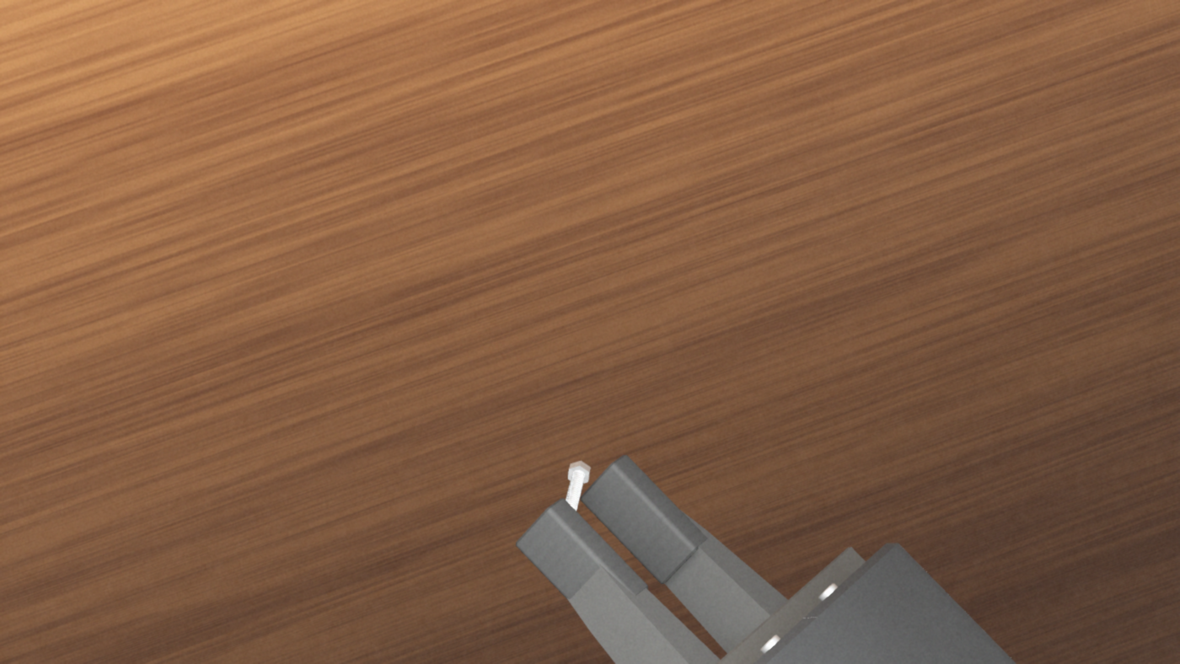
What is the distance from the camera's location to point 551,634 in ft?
3.905

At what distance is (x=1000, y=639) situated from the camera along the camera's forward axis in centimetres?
152.0

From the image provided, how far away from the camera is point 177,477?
876 millimetres

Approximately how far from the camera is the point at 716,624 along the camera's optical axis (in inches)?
28.69

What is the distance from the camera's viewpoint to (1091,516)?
134.6 cm

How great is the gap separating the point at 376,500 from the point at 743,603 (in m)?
0.258

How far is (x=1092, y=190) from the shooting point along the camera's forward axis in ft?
3.091

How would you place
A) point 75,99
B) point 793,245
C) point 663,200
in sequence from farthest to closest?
point 793,245, point 663,200, point 75,99

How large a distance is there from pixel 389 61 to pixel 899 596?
0.549 ft

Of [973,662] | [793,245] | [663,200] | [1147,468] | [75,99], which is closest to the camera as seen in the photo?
[75,99]

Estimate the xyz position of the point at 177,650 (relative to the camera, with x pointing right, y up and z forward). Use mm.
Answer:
(-133, -103, 1029)

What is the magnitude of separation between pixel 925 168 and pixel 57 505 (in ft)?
0.829

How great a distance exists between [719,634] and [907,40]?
0.157 m

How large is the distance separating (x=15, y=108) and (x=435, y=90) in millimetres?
105

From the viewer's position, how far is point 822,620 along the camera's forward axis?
0.693 metres

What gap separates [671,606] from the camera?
1.219 m

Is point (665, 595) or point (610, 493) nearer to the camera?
point (610, 493)

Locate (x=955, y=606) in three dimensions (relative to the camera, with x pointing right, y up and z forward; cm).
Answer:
(8.4, -6.3, 73.3)

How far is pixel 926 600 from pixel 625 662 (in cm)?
7.6

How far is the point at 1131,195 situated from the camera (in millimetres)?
960

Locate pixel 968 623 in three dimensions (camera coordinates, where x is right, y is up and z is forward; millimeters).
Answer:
(87, -67, 731)

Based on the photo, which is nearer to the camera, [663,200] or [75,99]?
[75,99]
